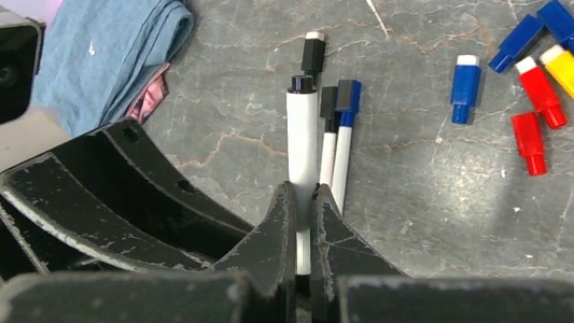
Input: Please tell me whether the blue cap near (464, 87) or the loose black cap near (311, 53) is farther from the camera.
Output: loose black cap
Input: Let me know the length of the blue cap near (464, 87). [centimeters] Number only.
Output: 4.1
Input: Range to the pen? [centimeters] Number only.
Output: 13.5
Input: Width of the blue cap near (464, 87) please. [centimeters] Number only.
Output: 1.5
